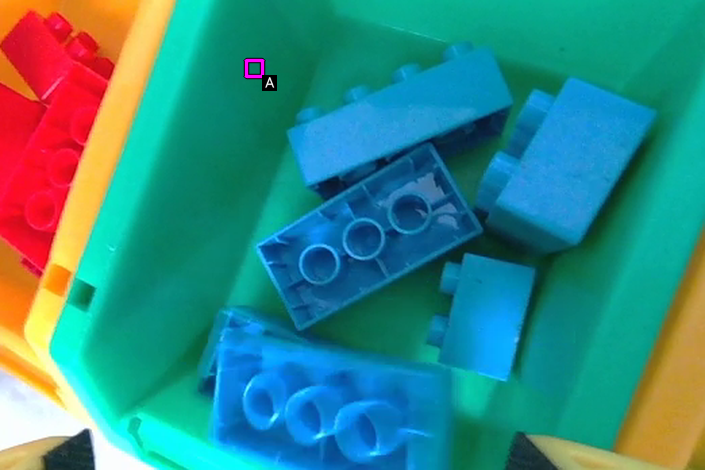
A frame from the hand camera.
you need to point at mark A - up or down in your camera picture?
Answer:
up
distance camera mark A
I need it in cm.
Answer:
15.5 cm
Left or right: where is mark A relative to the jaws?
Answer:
left
